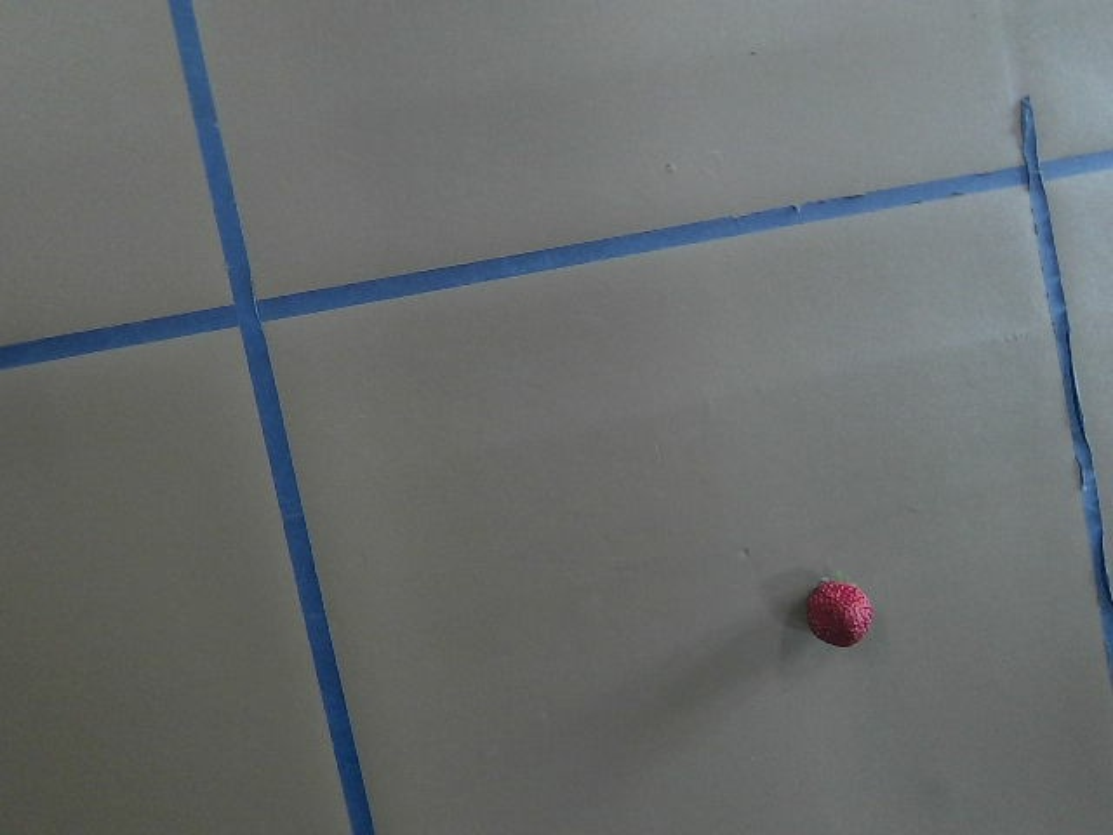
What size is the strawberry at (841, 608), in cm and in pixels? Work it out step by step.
Physical span ≈ 3.0 cm
Endpoints: (825, 641), (853, 585)
Apparent span = sqrt((853 - 825)^2 + (641 - 585)^2) = 63 px
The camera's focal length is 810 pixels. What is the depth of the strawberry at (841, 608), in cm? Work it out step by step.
Depth = focal length * physical span / apparent span = 810 * 3.0 / 63 = 38.6 cm
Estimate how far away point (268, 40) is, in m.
0.361
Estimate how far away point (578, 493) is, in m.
0.385
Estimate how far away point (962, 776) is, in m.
0.417
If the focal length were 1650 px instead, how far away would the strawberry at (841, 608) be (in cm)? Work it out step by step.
Depth = focal length * physical span / apparent span = 1650 * 3.0 / 63 = 78.6 cm
